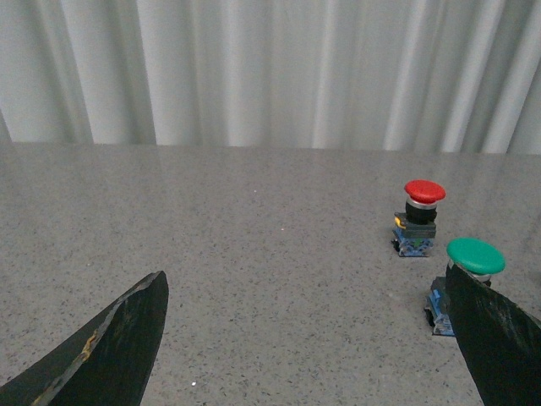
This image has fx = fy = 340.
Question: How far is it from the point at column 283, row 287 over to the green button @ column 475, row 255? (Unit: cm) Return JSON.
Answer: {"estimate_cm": 16.1}

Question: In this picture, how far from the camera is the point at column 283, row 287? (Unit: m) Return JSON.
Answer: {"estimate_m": 0.319}

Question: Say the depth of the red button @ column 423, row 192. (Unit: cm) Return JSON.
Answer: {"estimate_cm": 32.6}

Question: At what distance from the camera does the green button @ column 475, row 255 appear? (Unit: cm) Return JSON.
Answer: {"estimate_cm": 24.7}

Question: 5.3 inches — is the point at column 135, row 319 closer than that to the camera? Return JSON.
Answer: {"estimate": true}

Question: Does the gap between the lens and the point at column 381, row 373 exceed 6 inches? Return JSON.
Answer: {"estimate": true}

